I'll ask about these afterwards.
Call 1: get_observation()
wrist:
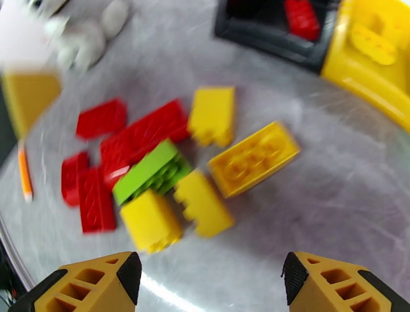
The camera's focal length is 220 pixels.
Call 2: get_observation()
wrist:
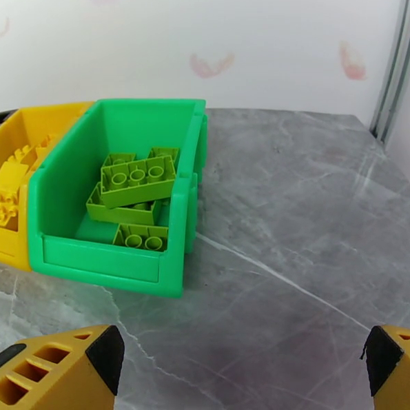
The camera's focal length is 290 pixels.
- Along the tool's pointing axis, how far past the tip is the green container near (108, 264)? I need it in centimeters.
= 7.7
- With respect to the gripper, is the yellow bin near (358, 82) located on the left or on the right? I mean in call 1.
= right
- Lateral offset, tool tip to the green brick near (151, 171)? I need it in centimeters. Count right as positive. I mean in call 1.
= -4.9
